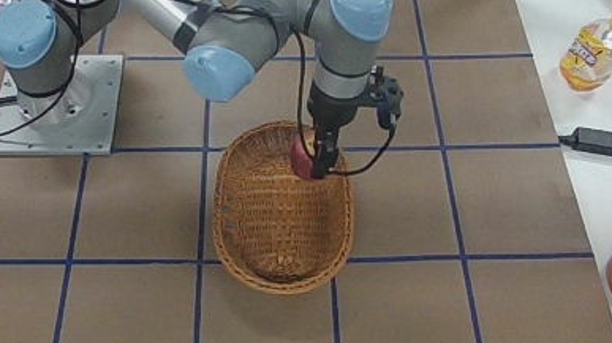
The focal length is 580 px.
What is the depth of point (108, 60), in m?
1.279
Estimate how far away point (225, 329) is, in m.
0.998
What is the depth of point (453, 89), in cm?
124.9
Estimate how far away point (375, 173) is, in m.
1.146
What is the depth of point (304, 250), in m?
1.051
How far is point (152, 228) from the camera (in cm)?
109.3
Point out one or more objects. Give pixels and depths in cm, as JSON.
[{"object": "black power adapter", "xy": [589, 139], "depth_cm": 125.8}, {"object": "orange juice bottle", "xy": [598, 48], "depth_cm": 125.0}]
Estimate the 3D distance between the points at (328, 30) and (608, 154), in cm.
88.0
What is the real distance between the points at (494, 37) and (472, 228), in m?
0.490
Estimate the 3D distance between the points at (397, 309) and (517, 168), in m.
0.390
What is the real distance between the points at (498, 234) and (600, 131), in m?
0.398
